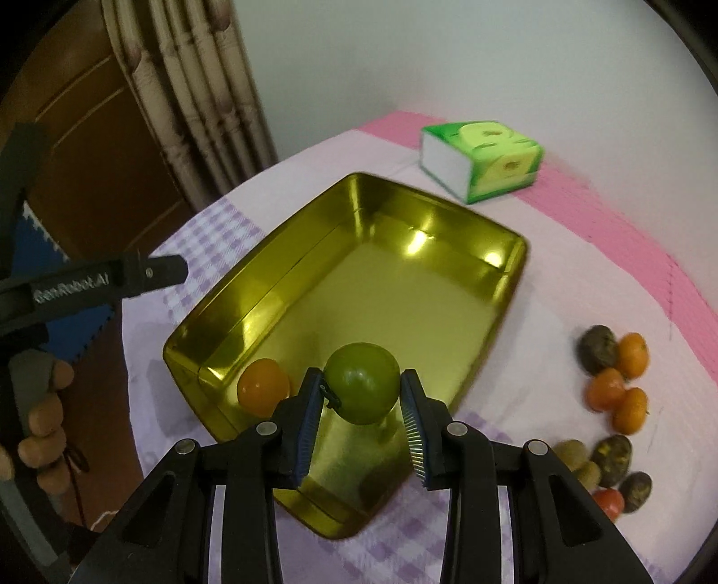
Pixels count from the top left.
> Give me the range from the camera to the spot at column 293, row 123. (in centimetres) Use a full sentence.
Looking through the camera, the spot at column 293, row 123 is about 76.0 centimetres away.
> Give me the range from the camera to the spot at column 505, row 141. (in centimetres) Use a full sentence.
Looking through the camera, the spot at column 505, row 141 is about 24.3 centimetres away.
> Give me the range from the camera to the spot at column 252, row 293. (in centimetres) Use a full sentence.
Looking through the camera, the spot at column 252, row 293 is about 21.7 centimetres away.
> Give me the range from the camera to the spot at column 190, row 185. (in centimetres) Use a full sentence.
Looking through the camera, the spot at column 190, row 185 is about 81.3 centimetres away.
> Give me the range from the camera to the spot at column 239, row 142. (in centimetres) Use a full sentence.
Looking through the camera, the spot at column 239, row 142 is about 83.9 centimetres away.
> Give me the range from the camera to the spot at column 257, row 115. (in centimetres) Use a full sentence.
Looking through the camera, the spot at column 257, row 115 is about 81.4 centimetres away.
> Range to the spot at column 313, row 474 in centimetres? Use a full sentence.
In camera coordinates, the spot at column 313, row 474 has a depth of 15.2 centimetres.
